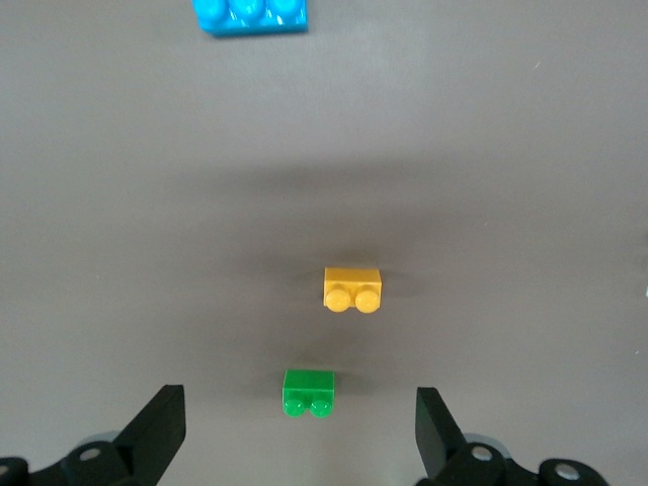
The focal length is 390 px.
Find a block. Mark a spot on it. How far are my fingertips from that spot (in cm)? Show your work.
Where the fingertips would meet: pixel (302, 395), depth ≈ 16.4 cm
Block: pixel (221, 17), depth ≈ 32.9 cm
Forward = object depth - fingertip depth = 32.9 - 16.4 = 16.5 cm
Right of the fingertips ≈ -7.9 cm
Down from the fingertips ≈ -25.7 cm
Total distance = sqrt(forward^2 + right^2 + down^2) = sqrt(16.5^2 + (-7.9)^2 + (-25.7)^2) = 31.5 cm
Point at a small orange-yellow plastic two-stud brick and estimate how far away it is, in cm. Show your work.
Pixel: (349, 288)
Edges: (324, 291), (381, 291)
Apparent size = 381 - 324 = 57 px
True size ≈ 6.1 cm
Depth = focal length * true size / apparent size = 390 * 6.1 / 57 = 41.7 cm
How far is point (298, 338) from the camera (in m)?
0.487
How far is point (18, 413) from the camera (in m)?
0.527
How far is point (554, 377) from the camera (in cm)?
50.8
